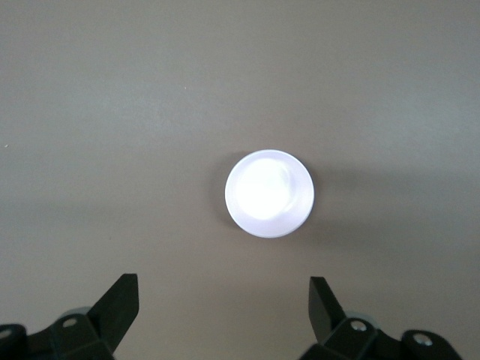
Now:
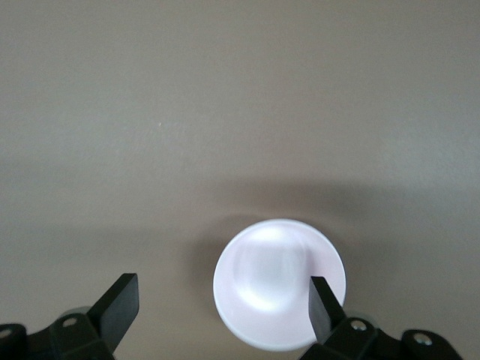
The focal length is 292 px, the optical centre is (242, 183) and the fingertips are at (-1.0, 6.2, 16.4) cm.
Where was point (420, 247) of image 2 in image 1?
[371, 173]
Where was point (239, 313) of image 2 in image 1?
[244, 218]
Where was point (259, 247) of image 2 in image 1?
[255, 173]
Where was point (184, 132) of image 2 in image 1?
[203, 92]
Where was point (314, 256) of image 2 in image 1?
[295, 178]
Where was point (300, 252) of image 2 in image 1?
[285, 175]
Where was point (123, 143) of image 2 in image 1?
[159, 103]
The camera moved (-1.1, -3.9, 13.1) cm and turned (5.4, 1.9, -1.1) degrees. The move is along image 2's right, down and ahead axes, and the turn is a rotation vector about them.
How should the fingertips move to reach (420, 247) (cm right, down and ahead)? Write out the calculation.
In image 1: (371, 173)
Lens distortion: small
Corrected for the turn = (371, 173) rotated by (-5.4, -1.9, 1.1) degrees = (360, 203)
Shift in x = 360 - 420 = -60 px
Pixels from centre = 360 - 242 = 118 px
Depth = (focal length * move right - pixels from centre * move ahead) / shift = (292 * (-1.1) - 118 * 13.1) / (-60) = (-321.2 - 1545.8) / (-60) = -1867 / (-60) = 31.1 cm
Right of the camera: about 19.2 cm
Down from the camera: about 6.9 cm
Offset = (right, down, depth) - fingertips = (19.2, 6.9, 31.1) - (-1.0, 6.2, 16.4) = (20.2, 0.7, 14.7) cm
Would closing now pinch that exact spot? no
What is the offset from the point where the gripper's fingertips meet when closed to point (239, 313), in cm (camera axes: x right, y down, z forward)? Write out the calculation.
In image 1: (244, 218)
Lens distortion: small
Corrected for the turn = (244, 218) rotated by (-5.4, -1.9, 1.1) degrees = (233, 246)
Shift in y = 246 - 313 = -67 px
Pixels from centre = 246 - 183 = 63 px
Depth = (focal length * move down - pixels from centre * move ahead) / shift = (292 * (-3.9) - 63 * 13.1) / (-67) = (-1138.8 - 825.3) / (-67) = -1964.1 / (-67) = 29.3 cm
Right of the camera = (x - centre x) * depth / focal length = (239 - 242) * 29.3 / 292 = -0.3 cm
Down from the camera = (y - centre y) * depth / focal length = (313 - 183) * 29.3 / 292 = 13.0 cm
Offset = (right, down, depth) - fingertips = (-0.3, 13.0, 29.3) - (-1.0, 6.2, 16.4) = (0.7, 6.8, 12.9) cm
Would closing now pinch that exact spot? no
